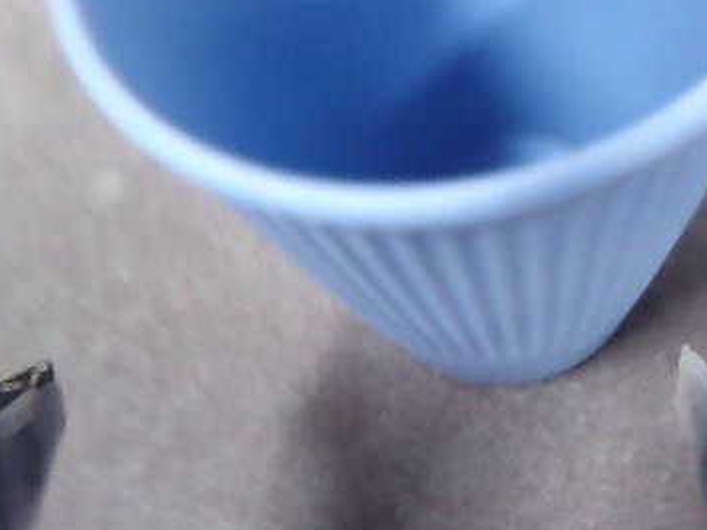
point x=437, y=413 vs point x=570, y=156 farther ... point x=437, y=413
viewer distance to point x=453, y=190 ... 7.6 centimeters
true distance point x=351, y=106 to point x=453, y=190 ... 8.3 centimeters
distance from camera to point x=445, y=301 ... 10.3 centimeters
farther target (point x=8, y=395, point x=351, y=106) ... point x=351, y=106
